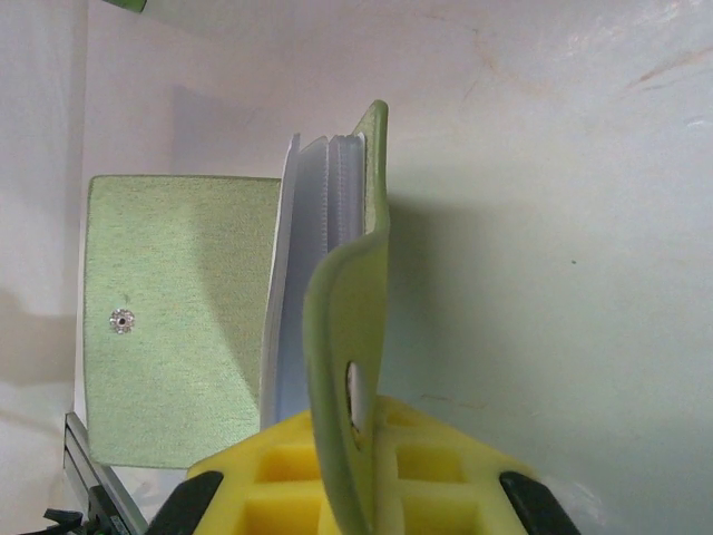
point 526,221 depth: 10.0 cm
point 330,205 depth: 9.8 cm
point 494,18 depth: 10.8 cm
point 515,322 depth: 10.1 cm
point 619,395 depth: 8.4 cm
